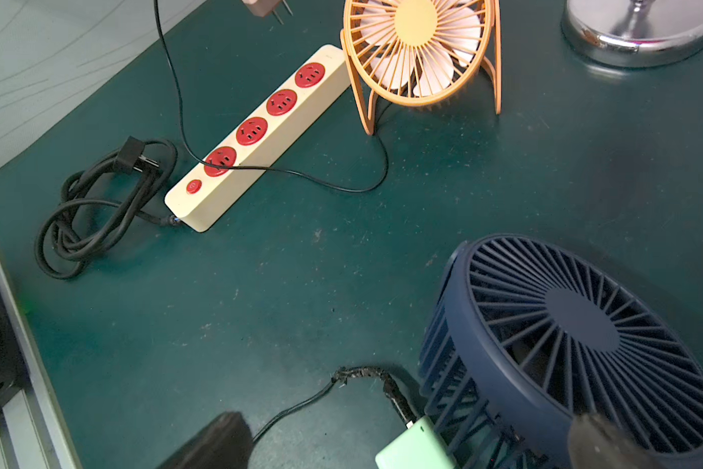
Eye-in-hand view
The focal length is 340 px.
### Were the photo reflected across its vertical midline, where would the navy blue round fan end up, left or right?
left

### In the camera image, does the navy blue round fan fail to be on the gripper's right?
no

